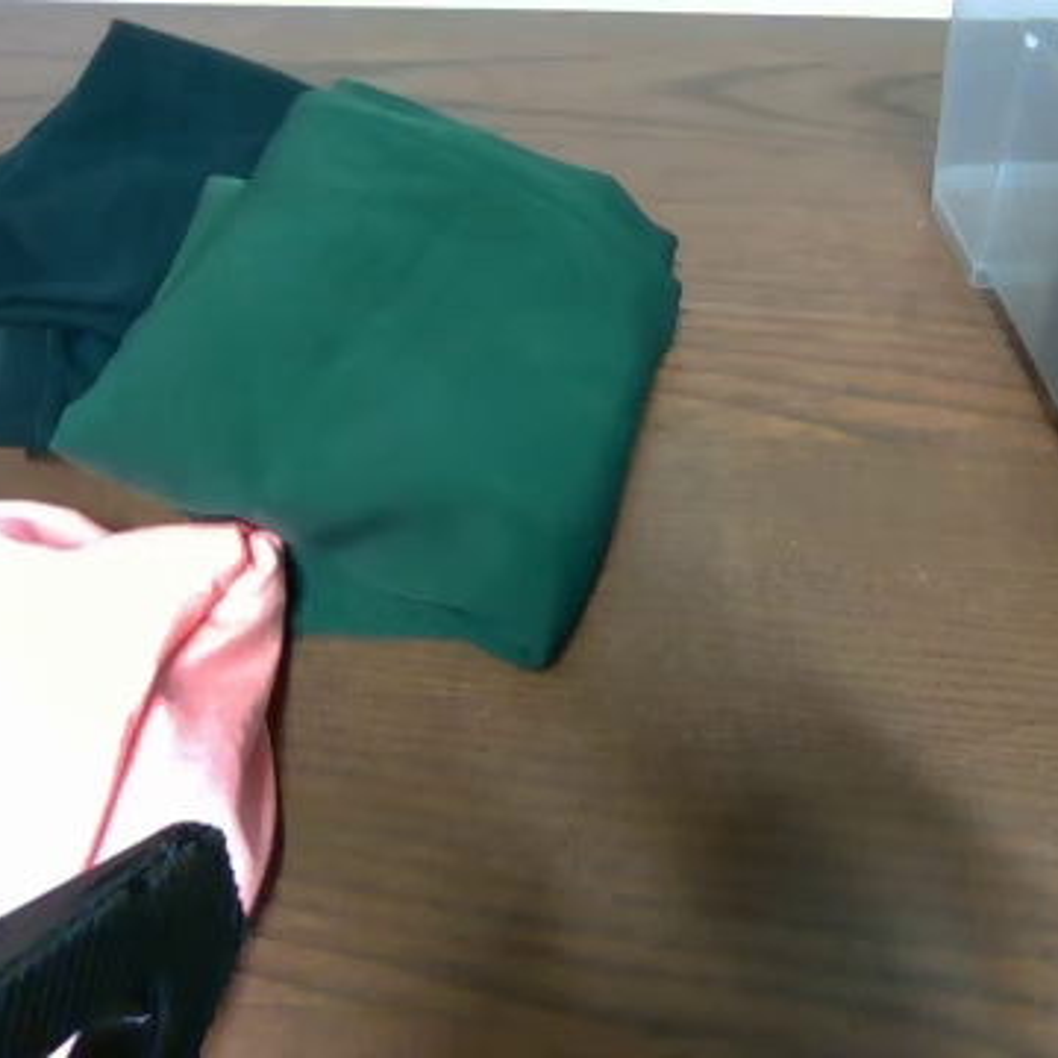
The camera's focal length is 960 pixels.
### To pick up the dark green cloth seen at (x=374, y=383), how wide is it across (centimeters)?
~12.4 centimeters.

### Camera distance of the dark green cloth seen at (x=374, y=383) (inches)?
~9.4 inches.

